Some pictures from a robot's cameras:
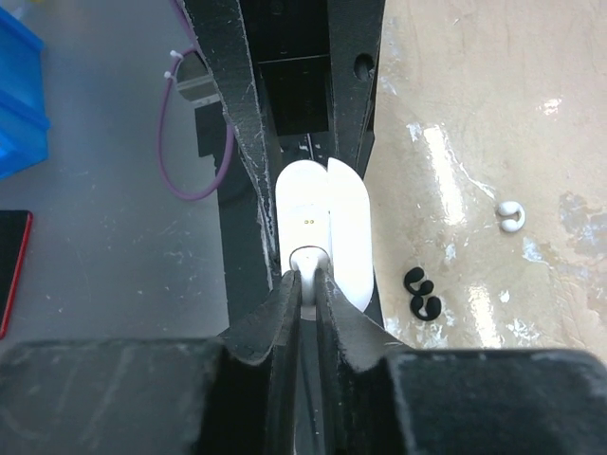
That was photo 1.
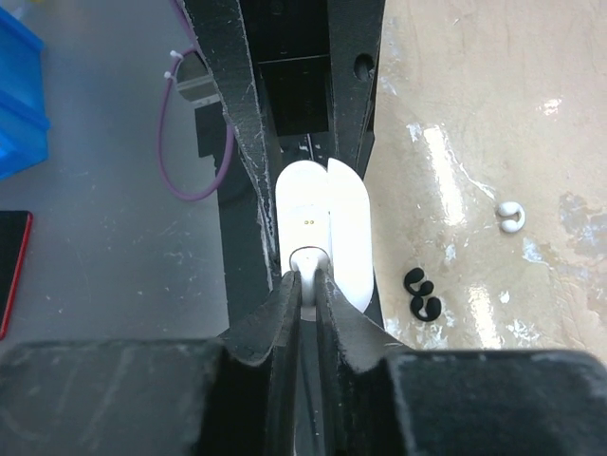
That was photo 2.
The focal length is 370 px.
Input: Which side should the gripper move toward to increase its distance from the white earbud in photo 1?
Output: left
